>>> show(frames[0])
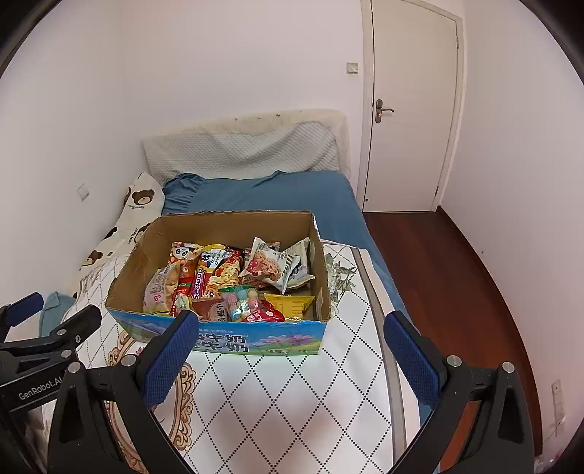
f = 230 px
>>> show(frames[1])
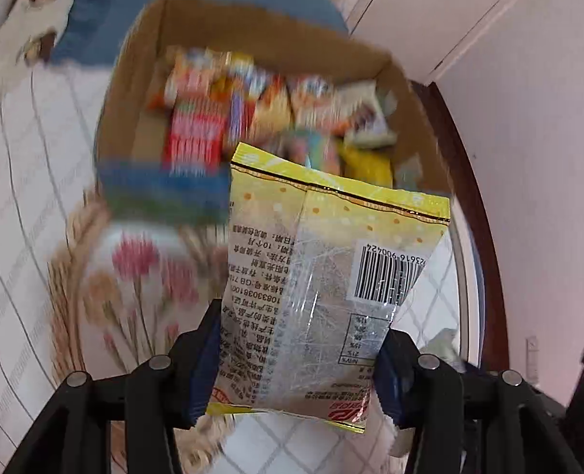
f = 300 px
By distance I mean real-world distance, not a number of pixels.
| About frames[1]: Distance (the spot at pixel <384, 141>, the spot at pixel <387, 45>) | 6 feet |
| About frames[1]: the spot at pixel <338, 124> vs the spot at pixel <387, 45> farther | The spot at pixel <387, 45> |
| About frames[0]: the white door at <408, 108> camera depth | 4 feet |
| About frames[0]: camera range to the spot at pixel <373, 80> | 4 feet |
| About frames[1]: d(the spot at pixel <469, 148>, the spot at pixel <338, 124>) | 6 feet |
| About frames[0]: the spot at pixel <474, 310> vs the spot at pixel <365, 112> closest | The spot at pixel <474, 310> |
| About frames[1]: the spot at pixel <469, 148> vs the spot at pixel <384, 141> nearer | The spot at pixel <384, 141> |
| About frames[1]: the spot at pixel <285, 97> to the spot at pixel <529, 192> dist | 6 feet |
